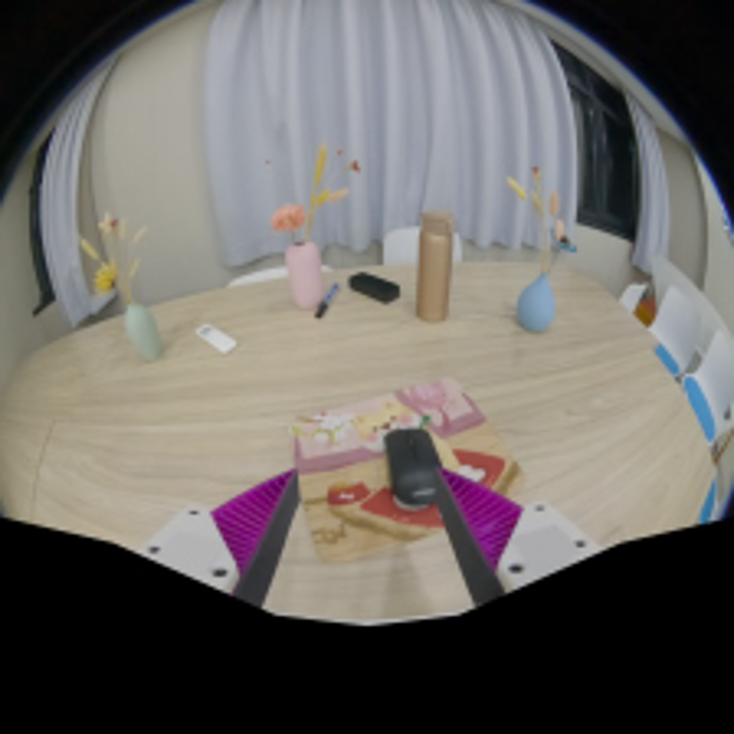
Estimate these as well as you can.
<question>Suppose a cable pulls the brown bottle near 437,227 and the dark mouse toward the lens at the same speed. Does the dark mouse arrive first?</question>
<answer>yes</answer>
<question>In top-left-origin pixel coordinates, would checking whether the y of the brown bottle near 437,227 exceeds the y of the dark mouse return true?</question>
<answer>no</answer>
<question>If the gripper always grabs whichever remaining object is closest to the camera, would it grab the dark mouse later than the brown bottle near 437,227?</question>
<answer>no</answer>
